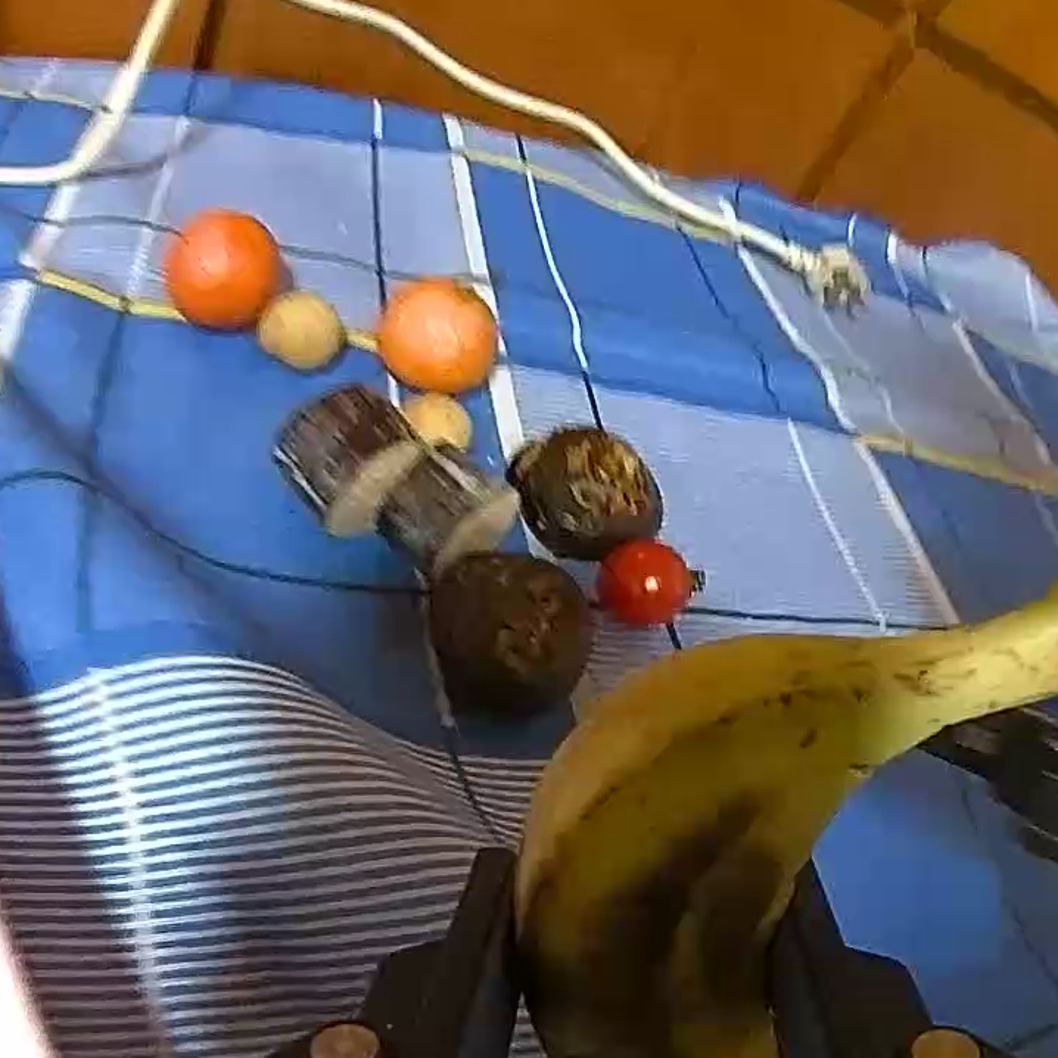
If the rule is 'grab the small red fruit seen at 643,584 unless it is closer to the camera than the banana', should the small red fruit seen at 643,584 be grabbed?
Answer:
yes
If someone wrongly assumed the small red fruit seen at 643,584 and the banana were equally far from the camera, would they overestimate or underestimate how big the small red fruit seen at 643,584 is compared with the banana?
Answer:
underestimate
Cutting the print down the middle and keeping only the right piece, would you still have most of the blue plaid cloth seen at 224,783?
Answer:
no
